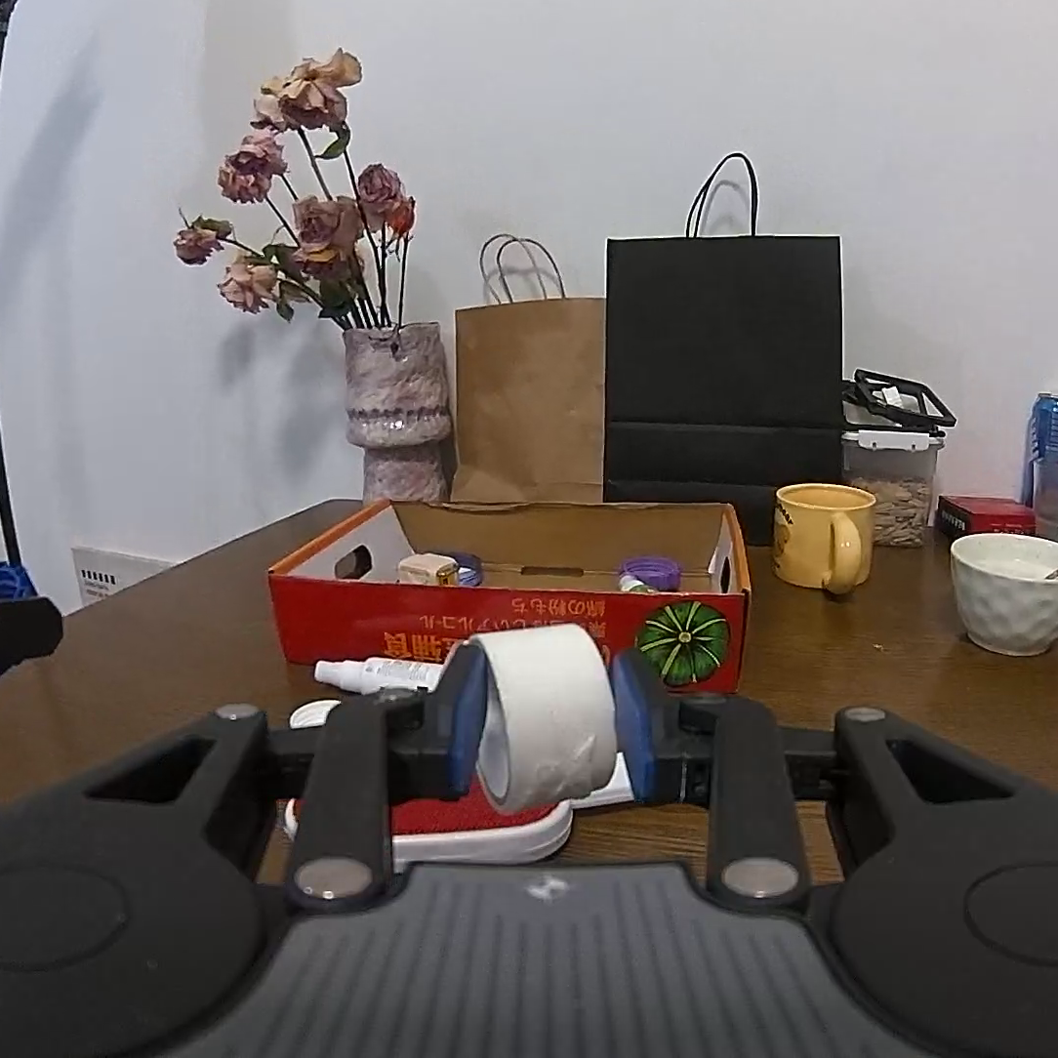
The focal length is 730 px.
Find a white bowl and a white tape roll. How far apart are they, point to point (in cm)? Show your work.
White bowl: at (1012, 610), depth ≈ 42.9 cm
White tape roll: at (550, 743), depth ≈ 12.2 cm
Difference in the image plane ≈ 32.3 cm
Depth difference = 42.9 - 12.2 = 30.7 cm
Distance = sqrt(difference in the image plane^2 + depth difference^2) = sqrt(32.3^2 + 30.7^2) = 44.6 cm
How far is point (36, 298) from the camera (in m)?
1.213
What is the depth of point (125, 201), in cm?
107.6
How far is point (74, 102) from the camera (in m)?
1.076
